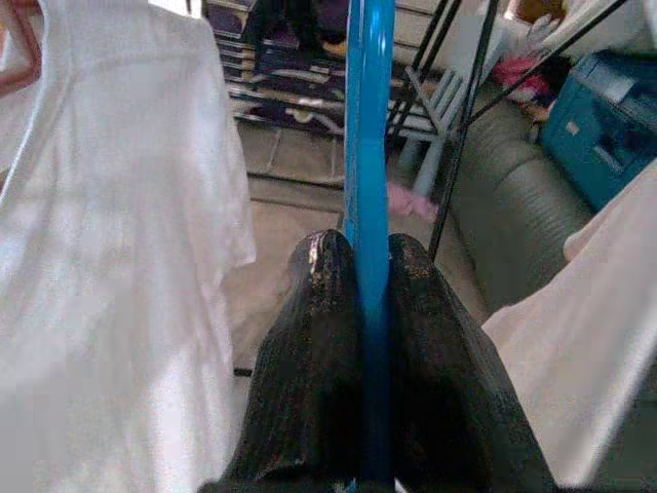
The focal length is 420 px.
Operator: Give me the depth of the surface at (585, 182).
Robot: 876mm.
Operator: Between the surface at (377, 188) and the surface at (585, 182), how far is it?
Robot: 965mm.
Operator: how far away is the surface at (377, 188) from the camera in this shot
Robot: 82mm.
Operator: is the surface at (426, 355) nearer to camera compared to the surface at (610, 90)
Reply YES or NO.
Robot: YES.
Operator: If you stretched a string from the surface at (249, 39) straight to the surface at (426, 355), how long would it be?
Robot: 1111mm.
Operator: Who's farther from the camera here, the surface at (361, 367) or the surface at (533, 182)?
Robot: The surface at (533, 182).
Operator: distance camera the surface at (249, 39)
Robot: 1019mm.
